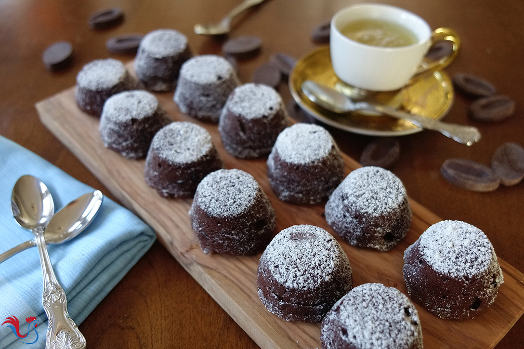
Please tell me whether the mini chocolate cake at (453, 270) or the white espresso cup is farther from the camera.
white espresso cup

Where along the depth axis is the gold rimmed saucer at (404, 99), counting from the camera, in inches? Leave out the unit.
17.8

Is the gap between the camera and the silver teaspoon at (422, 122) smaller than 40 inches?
yes

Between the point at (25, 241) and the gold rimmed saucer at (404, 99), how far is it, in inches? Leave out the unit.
10.2

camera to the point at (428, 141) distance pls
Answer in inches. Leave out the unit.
17.2

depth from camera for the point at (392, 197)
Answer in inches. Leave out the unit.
13.9

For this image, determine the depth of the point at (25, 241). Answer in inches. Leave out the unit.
14.2

